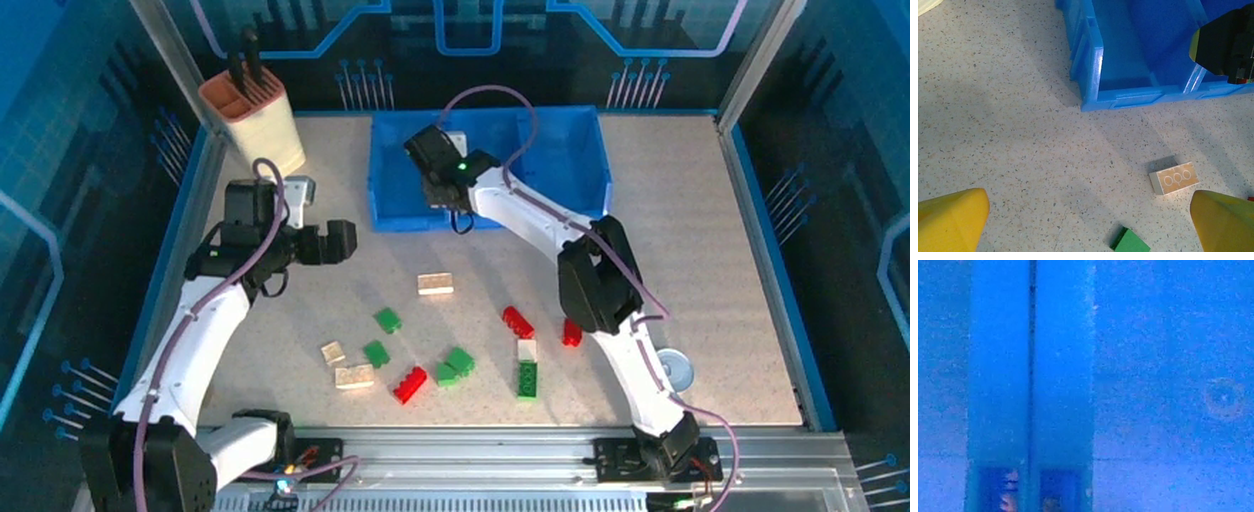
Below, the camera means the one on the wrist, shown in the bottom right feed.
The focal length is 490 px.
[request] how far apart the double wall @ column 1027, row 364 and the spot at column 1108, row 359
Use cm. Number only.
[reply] 11.9
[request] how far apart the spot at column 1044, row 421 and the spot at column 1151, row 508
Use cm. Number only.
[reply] 11.8
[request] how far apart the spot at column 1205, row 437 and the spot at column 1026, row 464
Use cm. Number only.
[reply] 13.2
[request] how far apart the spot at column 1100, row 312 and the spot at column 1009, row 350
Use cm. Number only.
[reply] 12.7
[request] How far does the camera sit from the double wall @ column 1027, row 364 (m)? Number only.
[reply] 0.086
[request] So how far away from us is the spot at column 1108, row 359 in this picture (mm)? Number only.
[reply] 203
